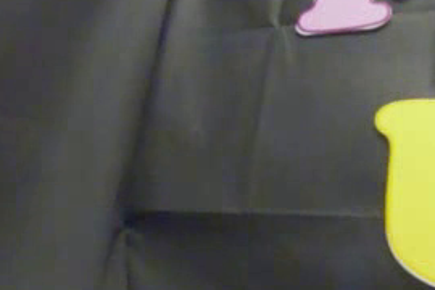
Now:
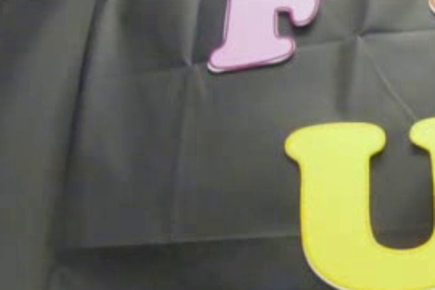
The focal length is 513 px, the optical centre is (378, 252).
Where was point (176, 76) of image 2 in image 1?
[261, 37]
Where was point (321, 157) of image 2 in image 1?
[413, 135]
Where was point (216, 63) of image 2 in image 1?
[305, 26]
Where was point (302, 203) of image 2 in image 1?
[388, 184]
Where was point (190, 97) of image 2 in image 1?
[276, 60]
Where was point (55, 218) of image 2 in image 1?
[125, 182]
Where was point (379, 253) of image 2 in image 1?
out of view
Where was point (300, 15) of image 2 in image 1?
out of view
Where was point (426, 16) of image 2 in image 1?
out of view
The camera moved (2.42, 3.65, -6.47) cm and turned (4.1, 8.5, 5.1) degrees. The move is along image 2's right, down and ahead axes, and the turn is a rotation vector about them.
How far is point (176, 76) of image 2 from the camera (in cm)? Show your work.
In image 1: (261, 37)
Lens distortion: too large to triangulate
Depth ≈ 96.4 cm
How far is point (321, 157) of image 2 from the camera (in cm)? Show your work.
In image 1: (413, 135)
Lens distortion: too large to triangulate
Depth ≈ 88.1 cm
